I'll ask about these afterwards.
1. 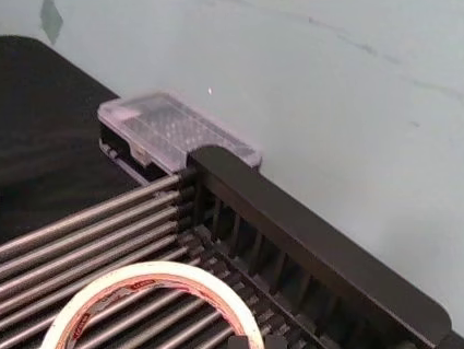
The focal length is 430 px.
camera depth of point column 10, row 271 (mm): 265
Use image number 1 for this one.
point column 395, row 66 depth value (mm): 298
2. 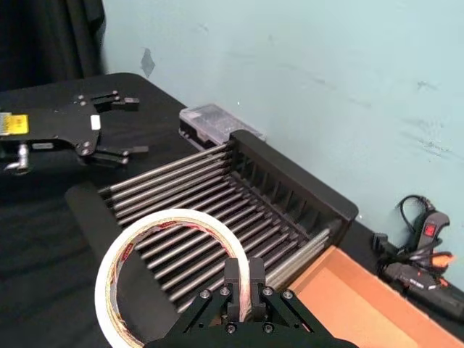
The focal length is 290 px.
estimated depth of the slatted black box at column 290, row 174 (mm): 376
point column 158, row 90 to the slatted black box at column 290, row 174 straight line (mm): 501
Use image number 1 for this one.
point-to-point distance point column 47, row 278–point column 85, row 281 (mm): 30
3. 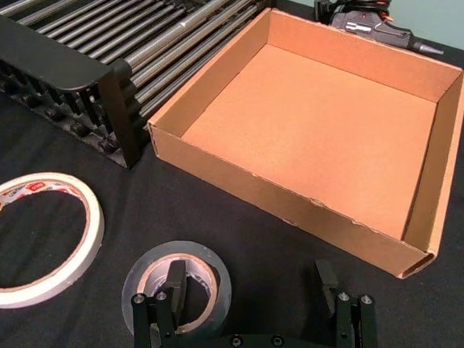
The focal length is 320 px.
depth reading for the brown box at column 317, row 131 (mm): 276
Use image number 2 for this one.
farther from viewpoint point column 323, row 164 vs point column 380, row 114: point column 323, row 164
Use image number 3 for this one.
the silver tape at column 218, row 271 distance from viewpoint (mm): 191
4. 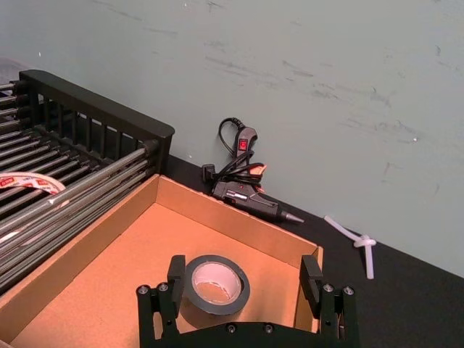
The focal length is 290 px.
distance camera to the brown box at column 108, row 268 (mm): 256
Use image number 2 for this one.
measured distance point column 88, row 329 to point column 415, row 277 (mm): 374
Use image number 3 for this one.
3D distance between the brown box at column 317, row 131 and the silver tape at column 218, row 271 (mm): 153
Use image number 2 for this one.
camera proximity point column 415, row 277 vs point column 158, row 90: point column 415, row 277
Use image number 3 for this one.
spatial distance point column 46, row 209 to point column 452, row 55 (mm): 434
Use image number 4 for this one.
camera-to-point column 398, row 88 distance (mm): 309
